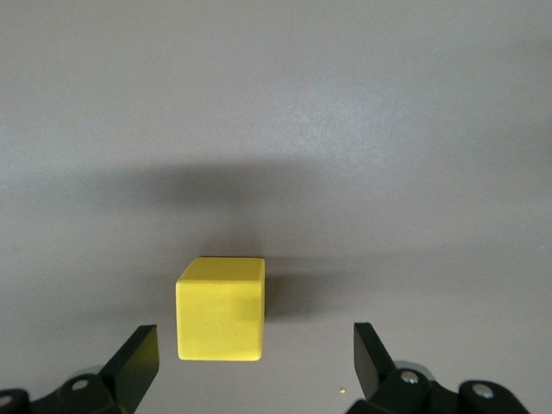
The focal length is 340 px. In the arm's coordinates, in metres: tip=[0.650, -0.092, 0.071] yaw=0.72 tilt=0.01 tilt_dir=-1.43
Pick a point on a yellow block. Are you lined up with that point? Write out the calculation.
Yellow block: pixel (219, 289)
Spot straight below the gripper: (259, 305)
Gap right in the picture: about -0.023 m
Gap up in the picture: about 0.010 m
Picture right, in the arm's axes = (cos(yaw), sin(yaw)) = (cos(0.72), sin(0.72)) = (0.752, 0.659)
Picture up, in the arm's axes = (-sin(yaw), cos(yaw)) = (-0.659, 0.752)
Move = gap right * picture right + gap up * picture up = -0.023 * (0.752, 0.659) + 0.010 * (-0.659, 0.752) = (-0.024, -0.008) m
Goal = tip + move = (0.650, -0.092) + (-0.024, -0.008) = (0.626, -0.100) m
Length of the move = sqrt((-0.024)^2 + (-0.008)^2) = 0.025 m
Lined up (within 0.02 m)? 0.025 >= 0.02, so no
